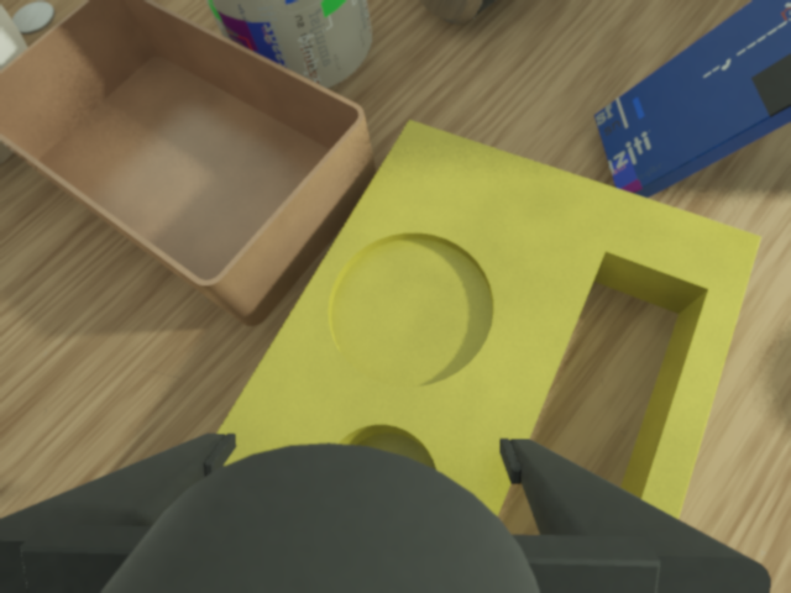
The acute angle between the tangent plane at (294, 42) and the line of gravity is 0°.
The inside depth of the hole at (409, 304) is 0.005 m.
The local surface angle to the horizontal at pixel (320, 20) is 90°.
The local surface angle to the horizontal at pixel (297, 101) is 90°.
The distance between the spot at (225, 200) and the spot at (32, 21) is 0.175 m.
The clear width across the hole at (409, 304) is 0.054 m.
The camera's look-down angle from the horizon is 67°.
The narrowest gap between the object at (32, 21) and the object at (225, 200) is 0.071 m.
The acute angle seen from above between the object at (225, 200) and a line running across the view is 36°.
